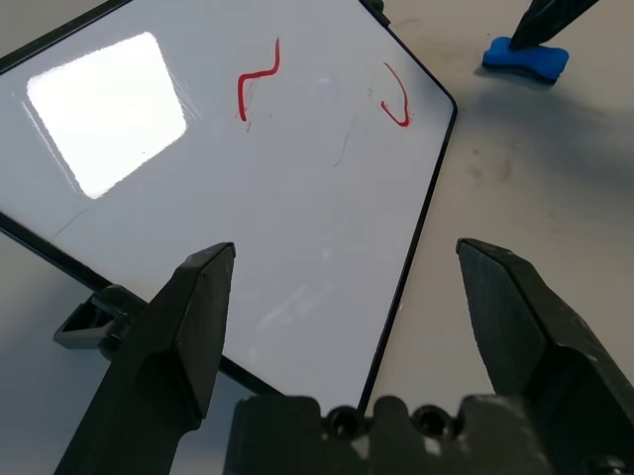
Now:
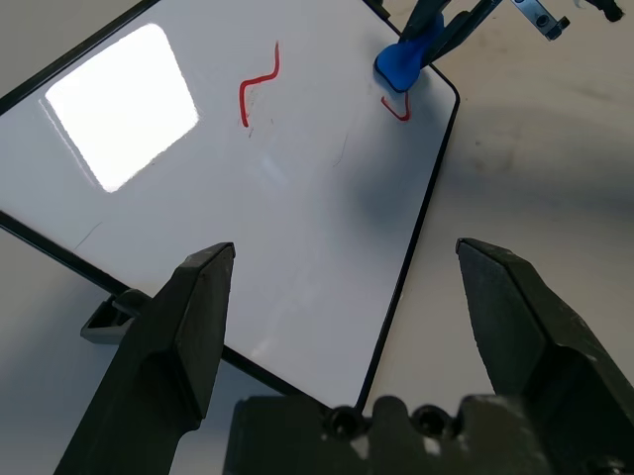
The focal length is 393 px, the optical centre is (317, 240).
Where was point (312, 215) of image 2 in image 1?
[311, 215]
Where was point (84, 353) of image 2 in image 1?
[59, 361]
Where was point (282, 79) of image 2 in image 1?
[282, 75]
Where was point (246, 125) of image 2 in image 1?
[244, 119]
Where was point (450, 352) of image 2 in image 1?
[452, 363]
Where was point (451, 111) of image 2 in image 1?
[449, 120]
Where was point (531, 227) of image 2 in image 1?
[532, 235]
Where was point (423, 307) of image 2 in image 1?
[424, 315]
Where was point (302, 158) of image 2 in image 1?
[301, 157]
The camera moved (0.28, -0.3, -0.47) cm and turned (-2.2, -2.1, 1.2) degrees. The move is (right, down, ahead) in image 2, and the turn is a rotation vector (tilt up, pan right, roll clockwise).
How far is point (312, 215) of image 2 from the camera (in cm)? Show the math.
In image 1: (311, 215)
Lens distortion: small
With the camera's turn undone = (311, 215) rotated by (2.2, 2.1, -1.2) degrees = (325, 200)
Shift in y = 200 − 215 = -15 px
Pixels from centre = 200 − 240 = -40 px
Depth = (focal length × move down − pixels from centre × move ahead) ÷ shift = (393 × (-0.3) − (-40) × (-0.47)) ÷ (-15) = (-117.9 − 18.8) ÷ (-15) = -136.7 ÷ (-15) = 9.1 cm
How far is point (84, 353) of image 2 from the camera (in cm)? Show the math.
In image 1: (59, 361)
Lens distortion: small
With the camera's turn undone = (59, 361) rotated by (2.2, 2.1, -1.2) degrees = (84, 347)
Shift in y = 347 − 353 = -6 px, too small to triangulate
Depth by eye ≈ 9.5 cm
